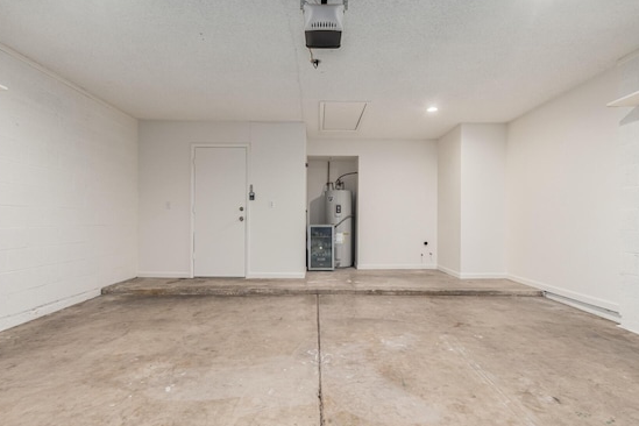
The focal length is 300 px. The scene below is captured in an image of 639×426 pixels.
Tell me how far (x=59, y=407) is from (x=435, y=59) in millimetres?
3718

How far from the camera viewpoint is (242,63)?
9.53ft

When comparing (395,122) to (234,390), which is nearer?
(234,390)

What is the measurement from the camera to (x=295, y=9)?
2176mm

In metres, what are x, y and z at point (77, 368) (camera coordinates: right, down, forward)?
(-1.65, 1.06, 2.02)

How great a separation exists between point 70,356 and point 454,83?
428 cm

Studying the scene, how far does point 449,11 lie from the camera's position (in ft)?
7.10

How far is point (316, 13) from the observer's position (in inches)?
77.2

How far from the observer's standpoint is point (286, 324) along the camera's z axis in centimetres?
288

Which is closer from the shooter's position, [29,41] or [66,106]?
[29,41]

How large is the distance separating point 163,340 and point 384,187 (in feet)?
14.0

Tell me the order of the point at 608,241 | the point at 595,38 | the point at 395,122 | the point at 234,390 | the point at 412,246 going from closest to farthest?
1. the point at 234,390
2. the point at 595,38
3. the point at 608,241
4. the point at 395,122
5. the point at 412,246

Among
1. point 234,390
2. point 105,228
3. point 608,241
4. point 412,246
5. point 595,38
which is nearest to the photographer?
point 234,390

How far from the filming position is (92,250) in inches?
146

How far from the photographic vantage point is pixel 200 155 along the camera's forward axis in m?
4.66

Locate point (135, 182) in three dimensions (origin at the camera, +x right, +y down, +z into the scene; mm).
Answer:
(-2841, -473, 4603)

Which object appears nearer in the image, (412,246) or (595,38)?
(595,38)

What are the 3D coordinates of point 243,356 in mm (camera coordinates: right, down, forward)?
(-564, 1072, 2206)

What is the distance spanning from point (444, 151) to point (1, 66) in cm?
569

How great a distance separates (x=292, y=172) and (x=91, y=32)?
109 inches

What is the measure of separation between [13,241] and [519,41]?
4.78 meters

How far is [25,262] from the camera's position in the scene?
283 cm

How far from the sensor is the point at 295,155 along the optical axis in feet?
15.3
